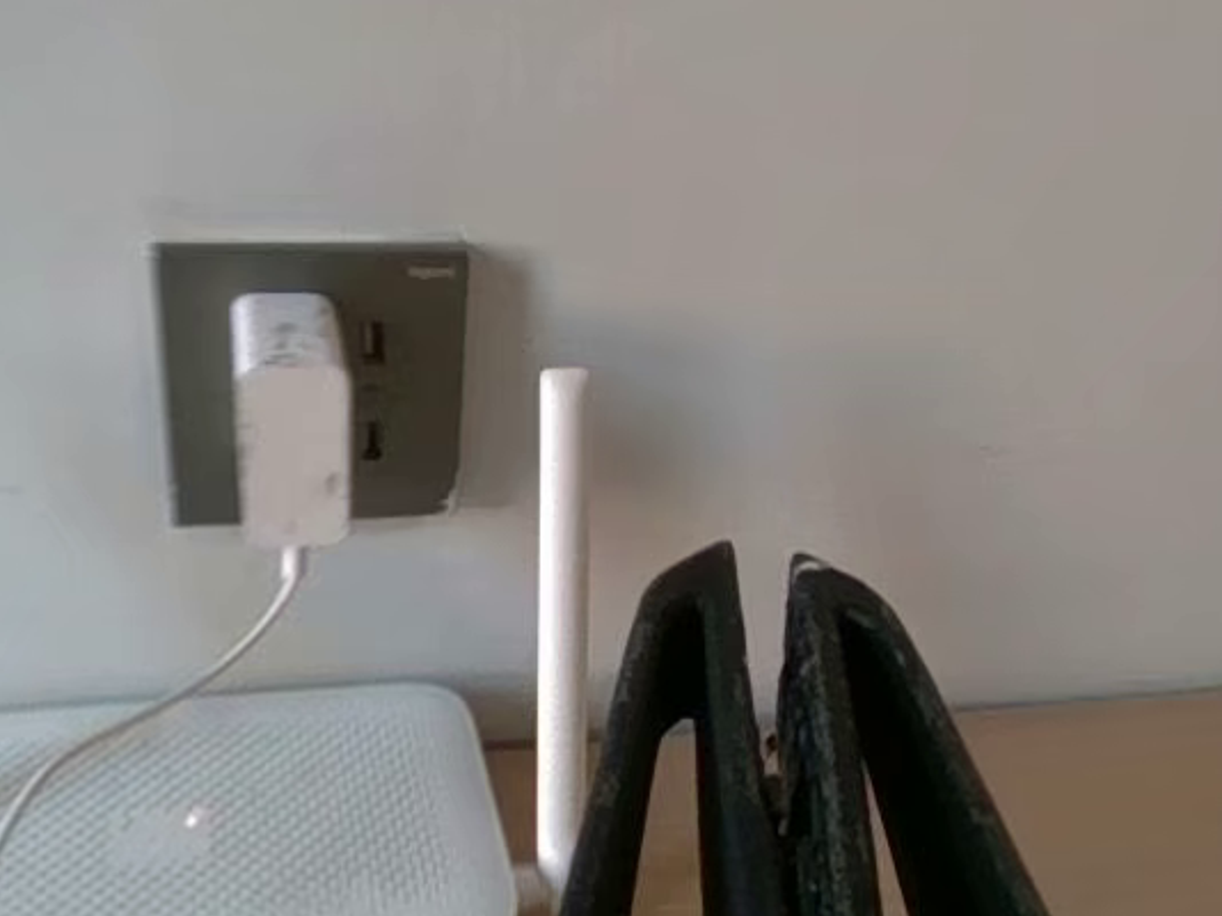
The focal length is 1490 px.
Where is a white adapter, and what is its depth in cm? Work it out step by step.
Position in the image: (294, 417)
Endpoints: (289, 295), (298, 551)
Apparent span = √((298 − 289)² + (551 − 295)²) = 256 px
Real span ≈ 7.5 cm
Distance = focal length × real span / apparent span = 1490 × 7.5 / 256 = 43.7 cm
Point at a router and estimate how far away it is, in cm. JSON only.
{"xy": [172, 839], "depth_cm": 44.3}
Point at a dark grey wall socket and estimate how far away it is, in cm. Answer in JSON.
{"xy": [424, 312], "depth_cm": 45.9}
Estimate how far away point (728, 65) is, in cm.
44.3
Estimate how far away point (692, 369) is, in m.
0.497
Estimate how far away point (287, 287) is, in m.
0.444
